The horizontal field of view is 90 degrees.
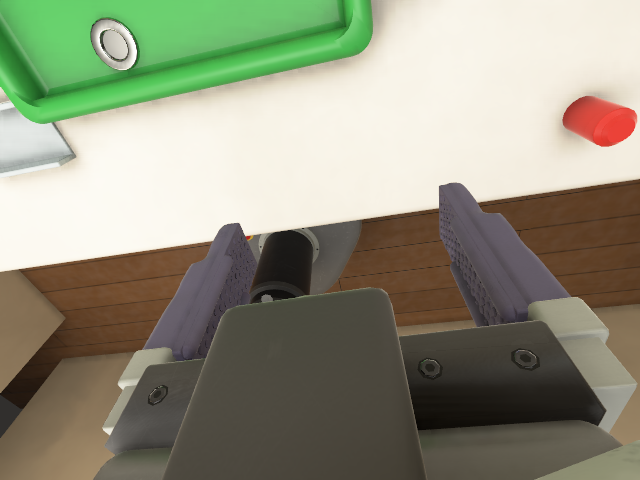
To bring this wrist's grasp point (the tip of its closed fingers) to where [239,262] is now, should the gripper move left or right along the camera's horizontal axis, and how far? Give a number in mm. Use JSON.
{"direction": "left", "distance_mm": 47}

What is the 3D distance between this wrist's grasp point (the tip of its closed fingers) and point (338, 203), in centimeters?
25.6

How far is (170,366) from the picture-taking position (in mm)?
79

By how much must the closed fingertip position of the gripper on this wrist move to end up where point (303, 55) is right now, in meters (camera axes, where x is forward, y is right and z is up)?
(0.122, -0.024, 0.156)

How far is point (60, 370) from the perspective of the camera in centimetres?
185.2

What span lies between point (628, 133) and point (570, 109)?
0.191ft

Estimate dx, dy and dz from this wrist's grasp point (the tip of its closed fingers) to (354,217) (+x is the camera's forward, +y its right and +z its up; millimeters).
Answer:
(265, 36, 24)

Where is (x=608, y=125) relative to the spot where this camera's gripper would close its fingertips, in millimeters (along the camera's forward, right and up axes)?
(131, 252, 98)

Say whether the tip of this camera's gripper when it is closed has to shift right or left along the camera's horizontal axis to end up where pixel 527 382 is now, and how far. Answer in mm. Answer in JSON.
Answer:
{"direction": "right", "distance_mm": 28}

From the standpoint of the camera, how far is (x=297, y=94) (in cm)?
33.6

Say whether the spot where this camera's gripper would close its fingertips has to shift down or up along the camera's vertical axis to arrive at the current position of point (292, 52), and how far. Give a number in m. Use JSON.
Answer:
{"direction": "up", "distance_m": 0.158}

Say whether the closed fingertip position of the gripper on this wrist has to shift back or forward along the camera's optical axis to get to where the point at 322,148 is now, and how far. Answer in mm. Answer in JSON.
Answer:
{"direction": "forward", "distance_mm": 211}

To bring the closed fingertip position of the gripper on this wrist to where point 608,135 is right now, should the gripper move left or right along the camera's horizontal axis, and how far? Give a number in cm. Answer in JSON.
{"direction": "right", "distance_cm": 25.5}

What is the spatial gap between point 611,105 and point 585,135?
30mm

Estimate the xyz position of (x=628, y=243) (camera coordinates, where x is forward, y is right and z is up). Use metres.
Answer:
(1.286, 1.246, -0.014)

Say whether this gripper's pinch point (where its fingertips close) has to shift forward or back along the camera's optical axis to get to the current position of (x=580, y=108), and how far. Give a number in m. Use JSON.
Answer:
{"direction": "forward", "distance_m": 0.160}

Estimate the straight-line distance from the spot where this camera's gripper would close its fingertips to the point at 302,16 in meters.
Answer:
0.235

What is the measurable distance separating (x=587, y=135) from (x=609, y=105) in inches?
1.13

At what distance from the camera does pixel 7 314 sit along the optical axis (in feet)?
4.701

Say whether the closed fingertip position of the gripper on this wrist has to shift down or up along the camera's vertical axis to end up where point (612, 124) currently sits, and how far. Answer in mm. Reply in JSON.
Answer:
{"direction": "up", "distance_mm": 98}
